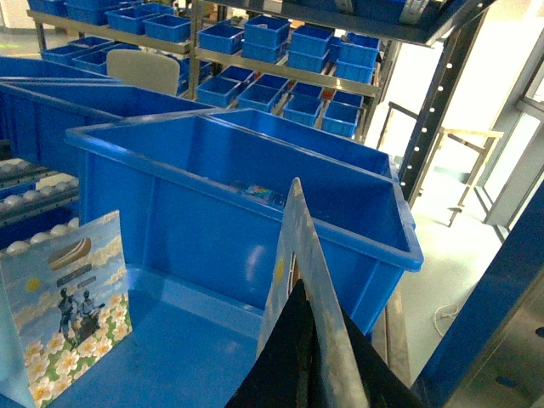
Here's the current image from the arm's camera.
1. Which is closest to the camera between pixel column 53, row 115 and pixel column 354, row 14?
pixel column 53, row 115
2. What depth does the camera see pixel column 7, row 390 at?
294 mm
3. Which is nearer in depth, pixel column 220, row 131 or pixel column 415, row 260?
pixel column 415, row 260
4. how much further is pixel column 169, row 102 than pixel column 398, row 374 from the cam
583 mm
